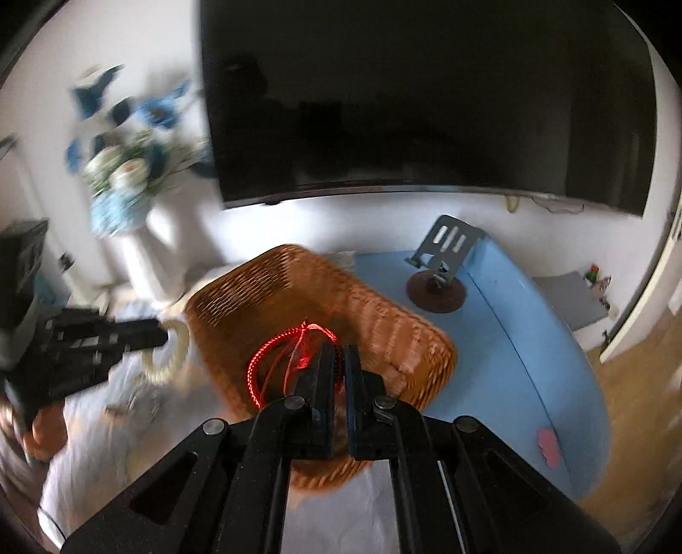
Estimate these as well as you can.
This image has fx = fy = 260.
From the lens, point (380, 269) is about 44 centimeters away.
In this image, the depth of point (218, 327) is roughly 32 centimeters.
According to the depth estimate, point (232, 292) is 34 centimeters from the camera.
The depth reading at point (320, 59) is 19 centimeters.
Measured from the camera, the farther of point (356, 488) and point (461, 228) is point (461, 228).
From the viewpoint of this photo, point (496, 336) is 31 centimeters away.
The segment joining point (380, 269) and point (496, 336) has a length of 22 centimeters.
